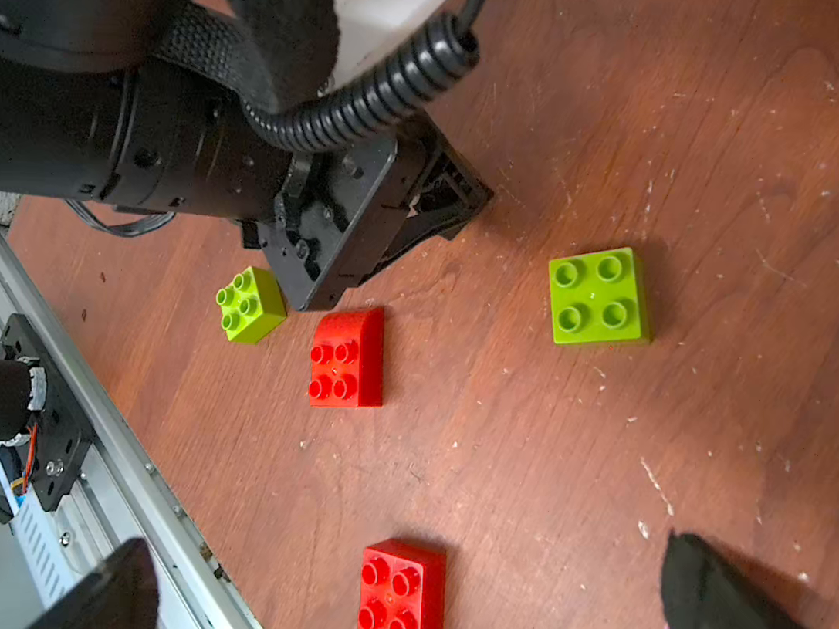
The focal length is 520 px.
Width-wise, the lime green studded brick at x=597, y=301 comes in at 3.3 centimetres.
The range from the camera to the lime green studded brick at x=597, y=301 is 19.1 centimetres.
